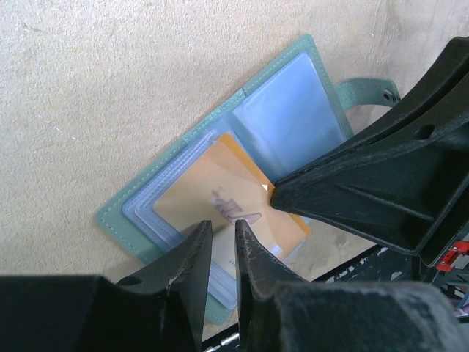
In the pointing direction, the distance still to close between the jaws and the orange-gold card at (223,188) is 2 centimeters.
